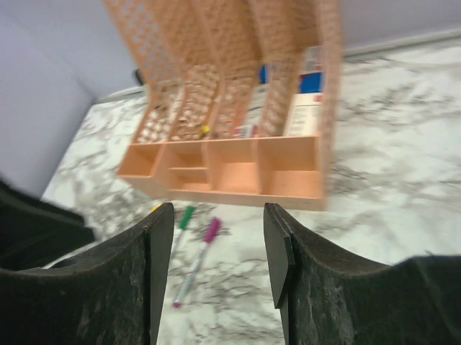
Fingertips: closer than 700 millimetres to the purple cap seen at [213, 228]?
yes

